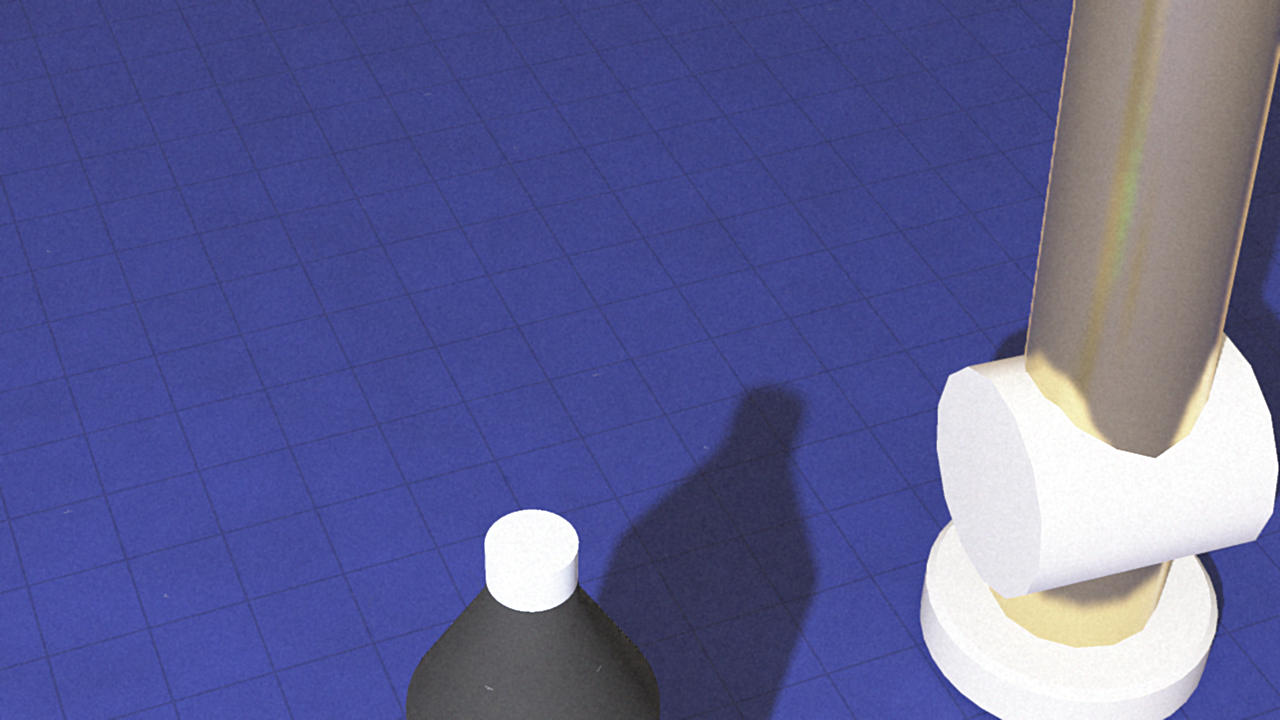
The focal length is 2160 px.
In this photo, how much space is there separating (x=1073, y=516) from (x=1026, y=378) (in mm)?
66

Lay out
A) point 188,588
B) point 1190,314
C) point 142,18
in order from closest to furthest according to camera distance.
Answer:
point 1190,314, point 188,588, point 142,18

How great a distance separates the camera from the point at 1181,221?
87.8 cm

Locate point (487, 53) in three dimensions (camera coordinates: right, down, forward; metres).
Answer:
(-0.104, -0.208, 1.466)

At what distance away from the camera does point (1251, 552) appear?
3.712 ft

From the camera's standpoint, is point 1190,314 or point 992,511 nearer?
point 1190,314

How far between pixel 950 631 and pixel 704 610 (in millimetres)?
127

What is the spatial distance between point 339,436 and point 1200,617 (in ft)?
1.520

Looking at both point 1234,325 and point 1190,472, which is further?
point 1234,325

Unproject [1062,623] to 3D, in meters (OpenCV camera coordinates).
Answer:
(0.201, 0.125, 1.025)

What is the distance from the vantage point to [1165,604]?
1.055m

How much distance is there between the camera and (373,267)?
1290 millimetres

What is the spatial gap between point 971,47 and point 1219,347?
544mm

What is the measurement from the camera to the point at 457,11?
4.935ft

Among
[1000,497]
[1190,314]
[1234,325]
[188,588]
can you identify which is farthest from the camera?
[1234,325]

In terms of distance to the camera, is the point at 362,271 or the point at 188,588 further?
the point at 362,271

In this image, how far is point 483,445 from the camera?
1177 mm

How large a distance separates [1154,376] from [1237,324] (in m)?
0.370

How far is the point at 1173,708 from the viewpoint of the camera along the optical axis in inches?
40.97

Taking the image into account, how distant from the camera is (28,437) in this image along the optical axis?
46.17 inches

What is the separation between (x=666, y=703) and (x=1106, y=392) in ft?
0.876

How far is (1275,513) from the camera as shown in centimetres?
115.4

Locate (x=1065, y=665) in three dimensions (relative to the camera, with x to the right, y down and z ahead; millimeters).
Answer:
(202, 145, 1024)
